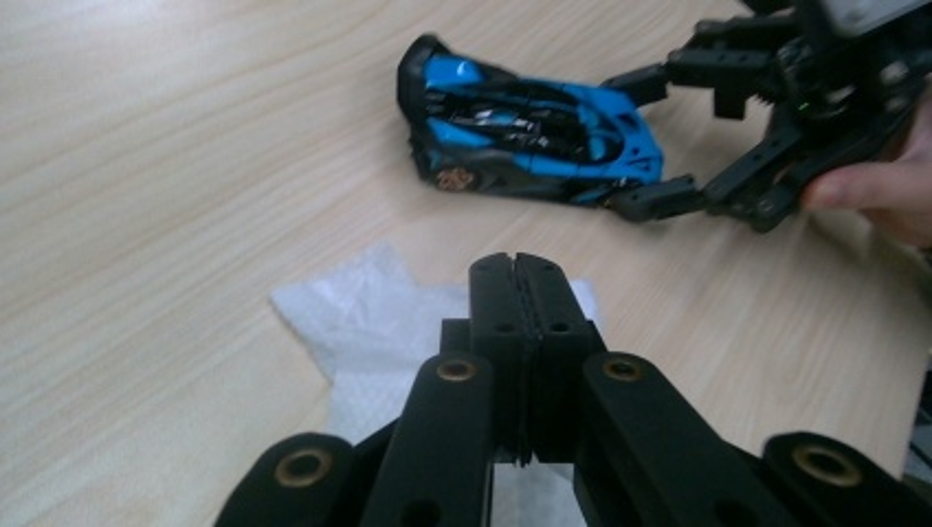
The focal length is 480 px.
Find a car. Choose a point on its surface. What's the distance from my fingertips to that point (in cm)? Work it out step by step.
Where the fingertips would meet: at (507, 295), depth ≈ 11.4 cm
Car: at (515, 137), depth ≈ 22.3 cm
Ahead = object depth - fingertip depth = 22.3 - 11.4 = 10.9 cm
Right of the fingertips ≈ 1.3 cm
Down from the fingertips ≈ -6.7 cm
Distance = sqrt(ahead^2 + right^2 + down^2) = sqrt(10.9^2 + 1.3^2 + (-6.7)^2) = 12.9 cm
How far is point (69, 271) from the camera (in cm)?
17.0
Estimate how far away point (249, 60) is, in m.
0.228
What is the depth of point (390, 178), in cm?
22.5
